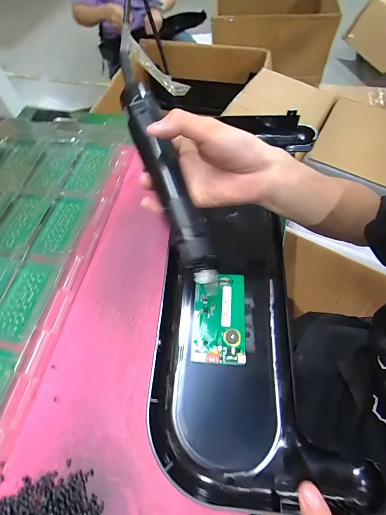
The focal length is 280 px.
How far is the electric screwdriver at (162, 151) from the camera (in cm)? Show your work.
Opposite edges: (121, 46), (214, 281)
Physical size parallel to the image plane ≈ 26.2 cm
Size in pixels = sqrt((214 - 121)^2 + (281 - 46)^2) = 253 px
Depth = focal length * physical size / size in pixels = 280 * 26.2 / 253 = 29.0 cm
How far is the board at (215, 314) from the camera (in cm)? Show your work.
Opposite edges: (219, 274), (219, 364)
Physical size parallel to the image plane ≈ 10.7 cm
Size in pixels = 364 - 274 = 90 px
Depth = focal length * physical size / size in pixels = 280 * 10.7 / 90 = 33.3 cm
